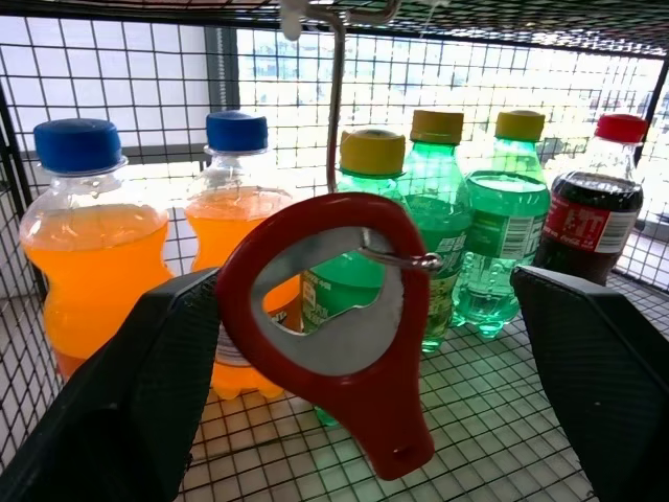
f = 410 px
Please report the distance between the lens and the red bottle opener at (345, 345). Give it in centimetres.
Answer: The red bottle opener at (345, 345) has a depth from the camera of 9.9 centimetres.
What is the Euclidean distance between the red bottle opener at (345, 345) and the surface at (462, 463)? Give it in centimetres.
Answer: The Euclidean distance from the red bottle opener at (345, 345) to the surface at (462, 463) measures 15.9 centimetres.
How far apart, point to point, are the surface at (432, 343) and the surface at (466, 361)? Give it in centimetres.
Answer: The distance separating the surface at (432, 343) and the surface at (466, 361) is roughly 2.8 centimetres.
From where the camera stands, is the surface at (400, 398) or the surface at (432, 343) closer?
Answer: Of the surface at (400, 398) and the surface at (432, 343), nearest the camera position is the surface at (400, 398).
